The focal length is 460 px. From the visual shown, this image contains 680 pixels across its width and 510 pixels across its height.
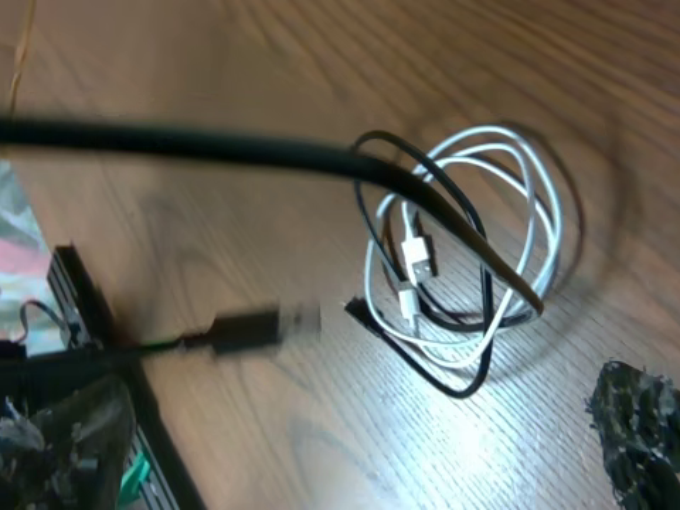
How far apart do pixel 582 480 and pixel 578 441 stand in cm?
1.9

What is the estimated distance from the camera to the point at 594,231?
21.7cm

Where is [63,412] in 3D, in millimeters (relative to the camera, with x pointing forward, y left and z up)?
(78, 46, -27)

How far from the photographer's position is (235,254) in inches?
15.84

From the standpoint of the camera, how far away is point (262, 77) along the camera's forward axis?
14.76 inches

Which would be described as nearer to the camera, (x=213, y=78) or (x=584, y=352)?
(x=584, y=352)

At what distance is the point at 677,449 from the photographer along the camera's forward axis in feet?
0.225

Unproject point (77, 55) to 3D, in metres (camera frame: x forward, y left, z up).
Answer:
(0.630, 0.360, 0.273)

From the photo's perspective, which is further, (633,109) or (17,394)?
(17,394)

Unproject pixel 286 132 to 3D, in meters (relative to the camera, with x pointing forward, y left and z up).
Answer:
(0.357, 0.041, 0.095)

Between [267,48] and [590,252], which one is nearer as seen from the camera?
[590,252]

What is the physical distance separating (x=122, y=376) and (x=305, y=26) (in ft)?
1.391

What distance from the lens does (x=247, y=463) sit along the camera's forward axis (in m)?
0.397

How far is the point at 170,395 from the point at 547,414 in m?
0.382

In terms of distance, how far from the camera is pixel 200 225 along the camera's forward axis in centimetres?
43.7

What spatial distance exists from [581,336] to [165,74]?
0.453 meters

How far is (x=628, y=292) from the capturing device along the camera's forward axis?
208 millimetres

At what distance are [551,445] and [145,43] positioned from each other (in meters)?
0.535

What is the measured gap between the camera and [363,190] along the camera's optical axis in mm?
308

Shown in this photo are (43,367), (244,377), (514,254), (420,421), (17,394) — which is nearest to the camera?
(514,254)

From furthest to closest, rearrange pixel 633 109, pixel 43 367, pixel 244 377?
1. pixel 43 367
2. pixel 244 377
3. pixel 633 109

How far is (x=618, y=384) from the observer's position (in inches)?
3.34

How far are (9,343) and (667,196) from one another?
1.896 feet
